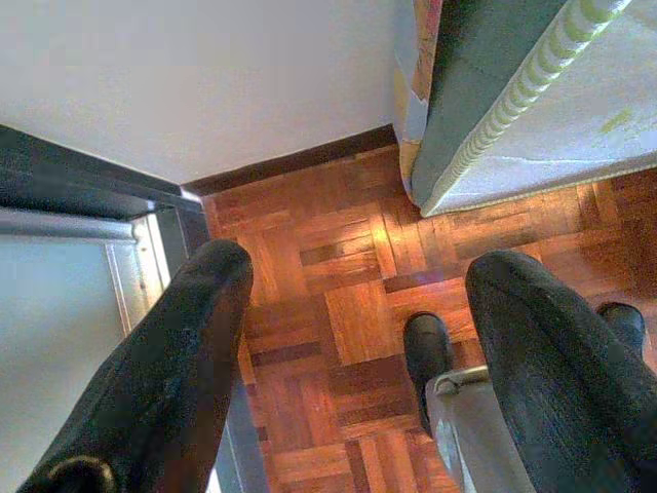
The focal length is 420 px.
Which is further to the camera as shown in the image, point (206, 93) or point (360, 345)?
point (360, 345)

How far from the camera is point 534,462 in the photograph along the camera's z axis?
0.07 metres

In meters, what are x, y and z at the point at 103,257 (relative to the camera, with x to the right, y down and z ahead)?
(-0.317, 0.014, 0.582)

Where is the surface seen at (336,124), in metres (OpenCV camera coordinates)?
(0.007, -0.163, 0.557)

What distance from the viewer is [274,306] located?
72.4cm

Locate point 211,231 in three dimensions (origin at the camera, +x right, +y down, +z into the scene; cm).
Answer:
(-19.9, -2.6, 70.3)

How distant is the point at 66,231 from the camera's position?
510mm

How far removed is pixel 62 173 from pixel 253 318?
38.7cm

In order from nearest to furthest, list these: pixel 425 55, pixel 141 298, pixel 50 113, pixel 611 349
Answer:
1. pixel 611 349
2. pixel 425 55
3. pixel 50 113
4. pixel 141 298

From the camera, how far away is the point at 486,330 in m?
0.09

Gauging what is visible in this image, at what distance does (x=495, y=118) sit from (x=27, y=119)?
387mm

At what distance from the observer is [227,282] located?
8.0 centimetres

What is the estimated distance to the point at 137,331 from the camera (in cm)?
6.7

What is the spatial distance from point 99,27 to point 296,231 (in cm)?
46.9

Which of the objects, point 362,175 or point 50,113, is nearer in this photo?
point 50,113

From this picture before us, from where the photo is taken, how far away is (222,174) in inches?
25.30

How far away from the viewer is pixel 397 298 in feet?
2.24

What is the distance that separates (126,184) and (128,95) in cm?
19.6

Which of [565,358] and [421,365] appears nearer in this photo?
[565,358]

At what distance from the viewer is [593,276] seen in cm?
63.9

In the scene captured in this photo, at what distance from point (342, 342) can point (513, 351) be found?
634mm

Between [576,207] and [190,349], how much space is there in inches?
27.85

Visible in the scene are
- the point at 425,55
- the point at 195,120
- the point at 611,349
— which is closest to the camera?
the point at 611,349
